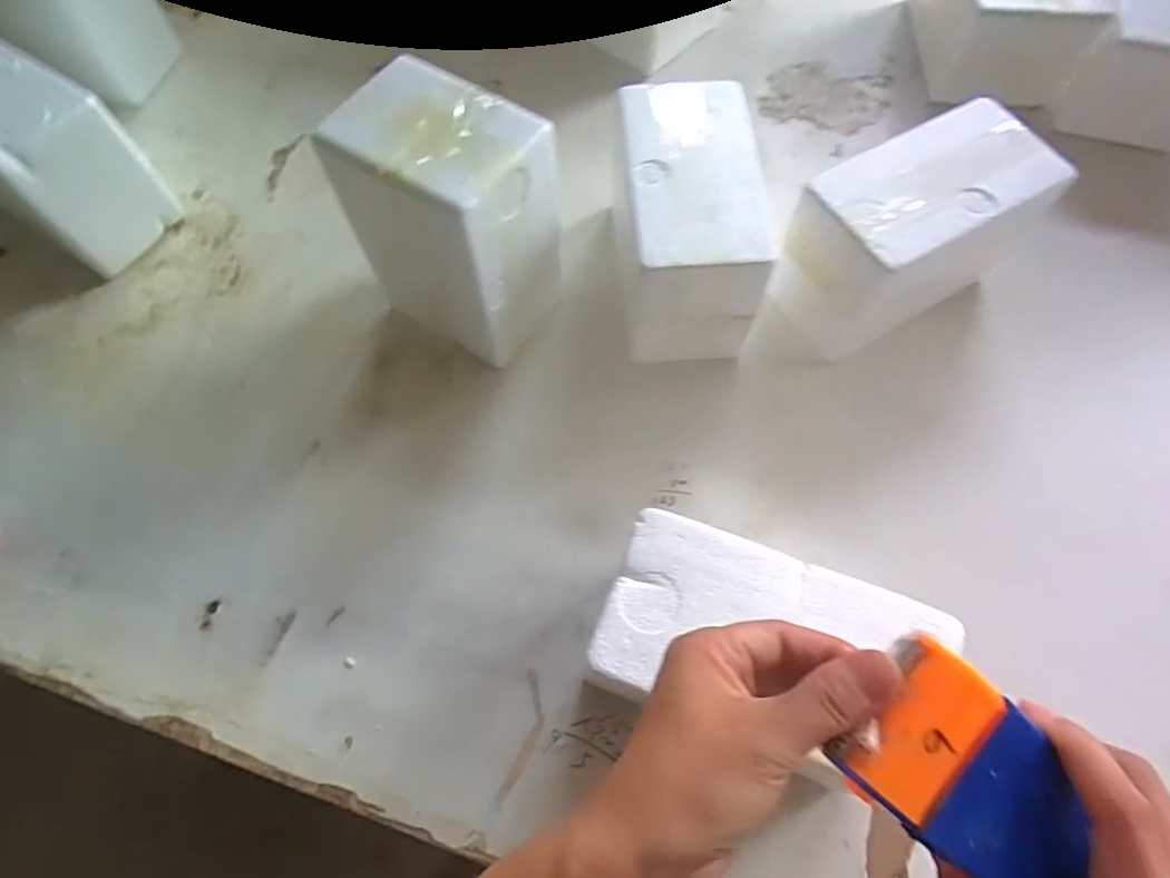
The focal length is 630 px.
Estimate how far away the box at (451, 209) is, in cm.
55.7
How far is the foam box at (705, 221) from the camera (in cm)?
60.2
